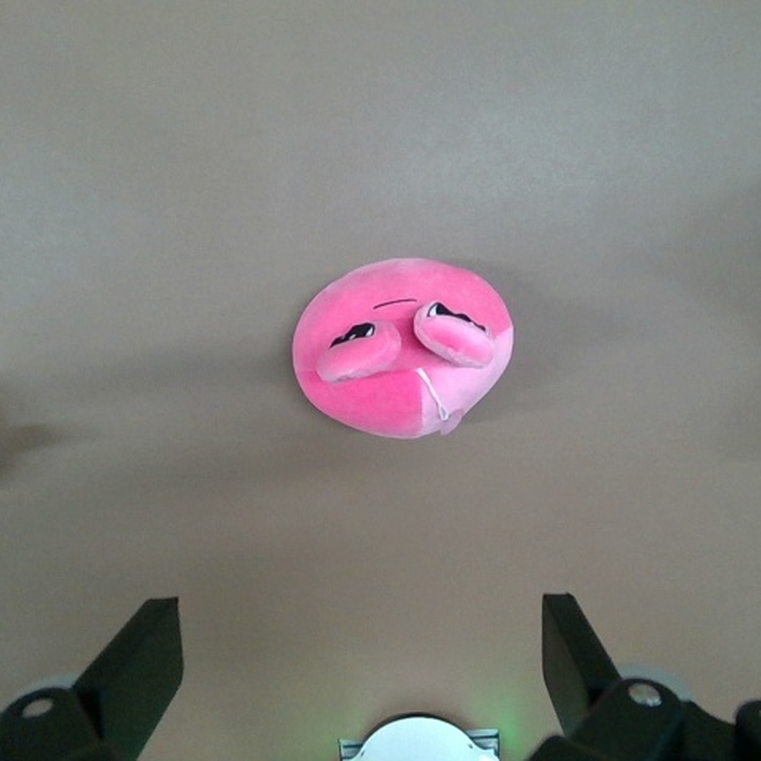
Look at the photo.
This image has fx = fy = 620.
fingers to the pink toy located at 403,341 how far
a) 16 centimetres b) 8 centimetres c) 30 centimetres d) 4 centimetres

c)

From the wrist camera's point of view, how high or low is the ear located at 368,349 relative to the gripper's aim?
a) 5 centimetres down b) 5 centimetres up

b)

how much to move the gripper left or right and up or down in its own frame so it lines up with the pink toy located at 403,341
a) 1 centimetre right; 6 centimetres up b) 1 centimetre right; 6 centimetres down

a)

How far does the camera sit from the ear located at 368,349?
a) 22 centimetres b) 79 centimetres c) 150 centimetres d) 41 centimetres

d)

